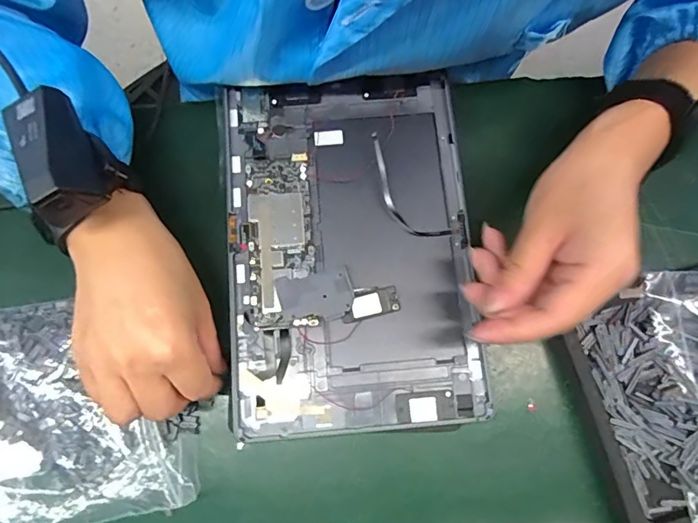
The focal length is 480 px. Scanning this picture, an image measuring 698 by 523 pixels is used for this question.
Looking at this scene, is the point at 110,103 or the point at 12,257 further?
the point at 12,257

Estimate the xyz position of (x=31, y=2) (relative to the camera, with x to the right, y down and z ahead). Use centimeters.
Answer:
(-20.5, -16.7, 30.8)

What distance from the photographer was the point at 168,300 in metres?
0.262

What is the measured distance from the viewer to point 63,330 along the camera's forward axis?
332 mm

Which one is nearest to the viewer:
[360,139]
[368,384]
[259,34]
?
[259,34]

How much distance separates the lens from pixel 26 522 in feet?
1.027

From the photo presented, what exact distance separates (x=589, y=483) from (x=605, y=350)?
8.9 centimetres

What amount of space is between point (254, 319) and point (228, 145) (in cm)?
12.8

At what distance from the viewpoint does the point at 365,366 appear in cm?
31.5

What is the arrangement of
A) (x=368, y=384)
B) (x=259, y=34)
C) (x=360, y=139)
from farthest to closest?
(x=360, y=139), (x=368, y=384), (x=259, y=34)

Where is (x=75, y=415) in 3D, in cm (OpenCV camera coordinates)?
(-17.9, 10.1, 31.2)

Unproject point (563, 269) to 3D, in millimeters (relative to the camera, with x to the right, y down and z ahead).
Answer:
(112, 4, 249)

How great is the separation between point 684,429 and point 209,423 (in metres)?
0.317

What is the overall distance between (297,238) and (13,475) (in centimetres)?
24.7

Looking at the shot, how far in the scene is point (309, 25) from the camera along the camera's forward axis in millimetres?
300

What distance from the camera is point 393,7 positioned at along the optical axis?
0.253 meters

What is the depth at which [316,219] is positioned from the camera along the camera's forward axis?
0.338 m

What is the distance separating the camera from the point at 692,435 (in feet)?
1.017

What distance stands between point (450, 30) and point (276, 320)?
0.212 m

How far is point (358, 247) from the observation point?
34.4cm

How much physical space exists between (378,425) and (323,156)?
189 millimetres

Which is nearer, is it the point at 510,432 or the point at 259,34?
the point at 259,34
